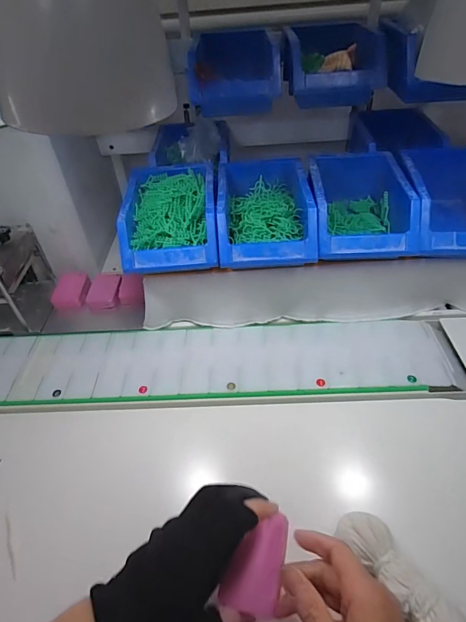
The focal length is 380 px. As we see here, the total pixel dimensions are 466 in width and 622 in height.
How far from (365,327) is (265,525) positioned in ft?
1.076

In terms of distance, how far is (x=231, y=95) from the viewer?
0.519 metres

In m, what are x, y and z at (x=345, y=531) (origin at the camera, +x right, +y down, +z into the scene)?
(0.103, 0.203, 0.350)

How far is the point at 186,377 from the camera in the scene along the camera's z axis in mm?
507

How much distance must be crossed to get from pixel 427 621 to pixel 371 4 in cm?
80.5

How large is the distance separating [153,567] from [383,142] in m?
0.660

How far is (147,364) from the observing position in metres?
0.524

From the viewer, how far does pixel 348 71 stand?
1.713ft

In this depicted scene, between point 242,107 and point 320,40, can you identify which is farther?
point 320,40

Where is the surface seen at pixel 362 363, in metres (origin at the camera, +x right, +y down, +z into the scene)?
(0.172, 0.069, 0.506)

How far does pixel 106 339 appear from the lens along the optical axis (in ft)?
1.865

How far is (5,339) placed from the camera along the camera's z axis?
0.587m

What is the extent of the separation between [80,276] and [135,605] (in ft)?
1.720

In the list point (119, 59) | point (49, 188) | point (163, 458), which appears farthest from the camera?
point (163, 458)

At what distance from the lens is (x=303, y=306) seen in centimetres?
55.3

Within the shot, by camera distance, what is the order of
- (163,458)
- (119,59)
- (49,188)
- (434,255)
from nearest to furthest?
1. (119,59)
2. (434,255)
3. (49,188)
4. (163,458)

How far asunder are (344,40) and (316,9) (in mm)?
127

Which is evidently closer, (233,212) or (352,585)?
(352,585)

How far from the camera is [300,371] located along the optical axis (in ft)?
1.647

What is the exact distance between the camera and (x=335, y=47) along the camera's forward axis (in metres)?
0.585

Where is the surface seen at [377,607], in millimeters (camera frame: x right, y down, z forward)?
(96, 196, 253)

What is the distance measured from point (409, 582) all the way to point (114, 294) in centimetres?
52.6
